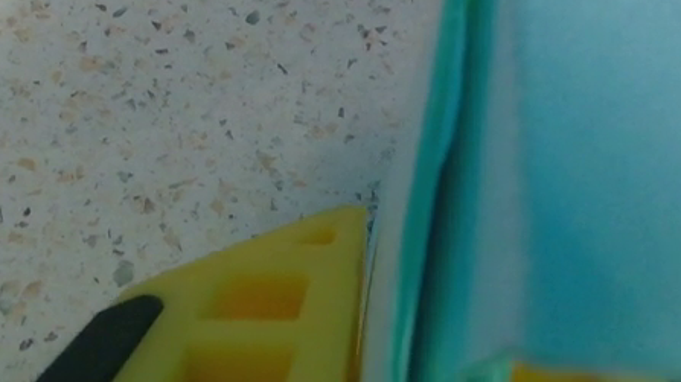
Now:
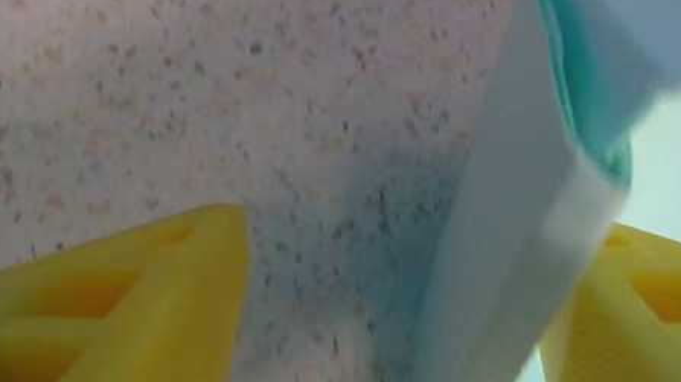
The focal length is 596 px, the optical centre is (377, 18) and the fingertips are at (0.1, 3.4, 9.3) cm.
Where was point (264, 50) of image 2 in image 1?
[264, 21]
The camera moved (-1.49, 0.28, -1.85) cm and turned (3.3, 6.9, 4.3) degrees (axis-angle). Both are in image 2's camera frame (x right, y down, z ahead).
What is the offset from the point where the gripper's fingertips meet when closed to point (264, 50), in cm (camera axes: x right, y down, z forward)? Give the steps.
Match in image 1: (264, 21)
Lens distortion: small
With the camera's turn undone = (264, 21) rotated by (-3.3, -6.9, -4.3) degrees = (189, 68)
Disparity in x = 189 − 264 = -75 px
Pixels from centre = 189 − 377 = -188 px
Depth = (focal length × move right − pixels from centre × move ahead) / disparity = (596 × (-1.49) − (-188) × (-1.85)) / (-75) = (-888.04 − 347.8) / (-75) = -1235.84 / (-75) = 16.5 cm
Right of the camera = (x − centre x) × depth / focal length = (264 − 377) × 16.5 / 596 = -3.1 cm
Down from the camera = (y − centre y) × depth / focal length = (50 − 18) × 16.5 / 596 = 0.9 cm
Offset = (right, down, depth) − fingertips = (-3.1, 0.9, 16.5) − (0.1, 3.4, 9.3) = (-3.2, -2.5, 7.2) cm
Between the fingers? no
